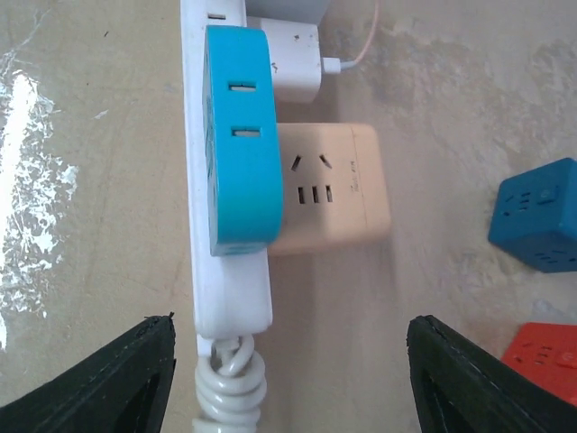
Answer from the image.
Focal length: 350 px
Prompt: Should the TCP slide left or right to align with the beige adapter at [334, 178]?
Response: Right.

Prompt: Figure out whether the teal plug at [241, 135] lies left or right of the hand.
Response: Left.

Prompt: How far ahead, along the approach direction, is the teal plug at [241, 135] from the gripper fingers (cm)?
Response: Approx. 1.6 cm.

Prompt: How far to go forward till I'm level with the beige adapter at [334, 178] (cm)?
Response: Approx. 7.6 cm.

